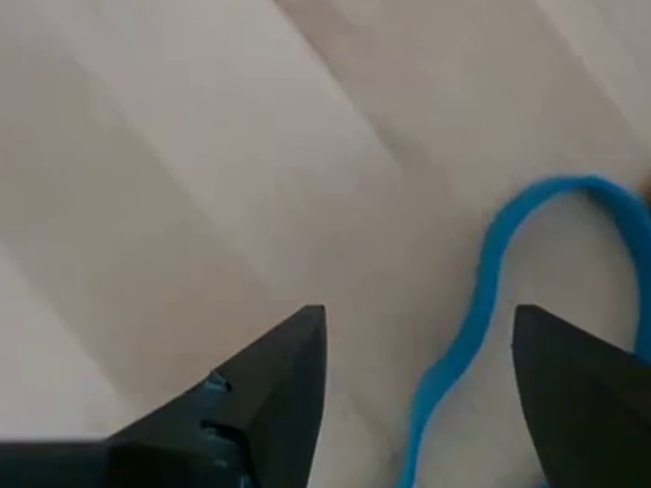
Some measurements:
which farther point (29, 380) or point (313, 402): point (29, 380)
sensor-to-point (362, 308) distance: 13.7 centimeters
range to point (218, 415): 6.5 centimeters
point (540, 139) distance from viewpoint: 12.7 centimeters
